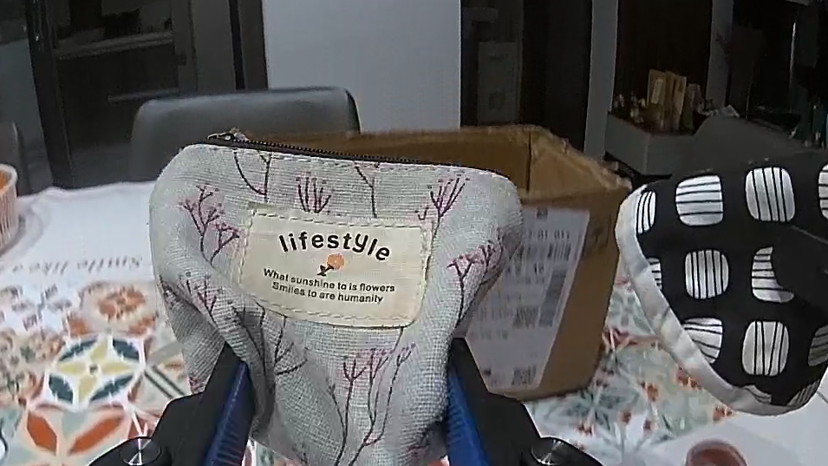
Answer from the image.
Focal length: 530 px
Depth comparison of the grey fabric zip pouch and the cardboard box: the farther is the cardboard box.
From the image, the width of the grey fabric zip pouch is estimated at 69 millimetres.
